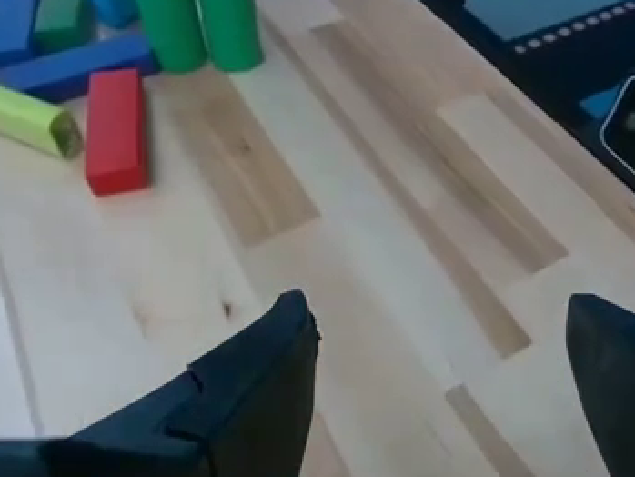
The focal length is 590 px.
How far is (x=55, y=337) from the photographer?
0.797 feet

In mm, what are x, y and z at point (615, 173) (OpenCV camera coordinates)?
(148, -32, 277)

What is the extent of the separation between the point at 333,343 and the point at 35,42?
0.24 meters

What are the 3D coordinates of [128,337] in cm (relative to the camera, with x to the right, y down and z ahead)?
(-7.3, 3.9, 24.1)

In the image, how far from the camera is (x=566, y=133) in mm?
298

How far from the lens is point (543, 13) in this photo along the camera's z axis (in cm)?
169.3

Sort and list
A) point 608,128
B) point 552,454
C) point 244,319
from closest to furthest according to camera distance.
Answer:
point 552,454, point 244,319, point 608,128

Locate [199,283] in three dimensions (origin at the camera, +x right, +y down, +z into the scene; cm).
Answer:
(-4.8, 1.8, 25.5)

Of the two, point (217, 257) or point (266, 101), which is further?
point (266, 101)

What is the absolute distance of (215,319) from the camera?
244mm

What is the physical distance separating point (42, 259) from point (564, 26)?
1.74 meters

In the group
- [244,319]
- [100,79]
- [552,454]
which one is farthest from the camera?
[100,79]

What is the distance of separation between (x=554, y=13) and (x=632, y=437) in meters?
1.89

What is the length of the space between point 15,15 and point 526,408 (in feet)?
1.10

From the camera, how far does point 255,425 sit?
0.07 m

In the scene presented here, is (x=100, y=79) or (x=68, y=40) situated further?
(x=68, y=40)

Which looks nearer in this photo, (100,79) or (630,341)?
(630,341)

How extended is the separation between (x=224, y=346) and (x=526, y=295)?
18.6 centimetres

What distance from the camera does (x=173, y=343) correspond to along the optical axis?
0.24 m

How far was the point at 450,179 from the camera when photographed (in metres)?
0.28

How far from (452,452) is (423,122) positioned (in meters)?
0.17

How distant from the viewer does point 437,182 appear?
0.28 metres

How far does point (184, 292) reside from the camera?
0.25 m
